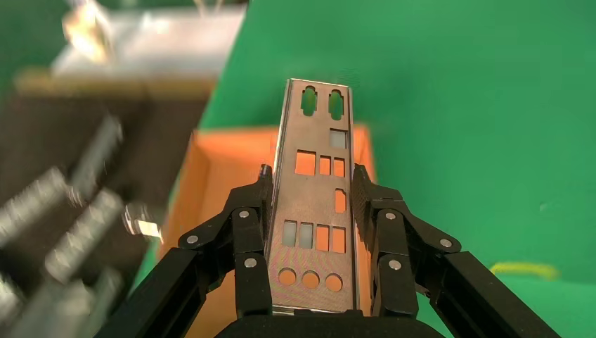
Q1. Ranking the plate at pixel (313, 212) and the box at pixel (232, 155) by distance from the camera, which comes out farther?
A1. Of the plate at pixel (313, 212) and the box at pixel (232, 155), the one farther from the camera is the box.

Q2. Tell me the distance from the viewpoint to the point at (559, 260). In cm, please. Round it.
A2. From the lens, the point at (559, 260) is about 27 cm away.

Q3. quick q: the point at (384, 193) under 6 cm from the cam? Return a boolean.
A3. False

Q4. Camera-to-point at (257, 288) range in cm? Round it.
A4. The distance from the camera to the point at (257, 288) is 8 cm.

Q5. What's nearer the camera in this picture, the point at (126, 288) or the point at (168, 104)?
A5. In the depth comparison of the point at (126, 288) and the point at (168, 104), the closer one is the point at (126, 288).

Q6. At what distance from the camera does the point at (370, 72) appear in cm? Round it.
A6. From the lens, the point at (370, 72) is about 42 cm away.

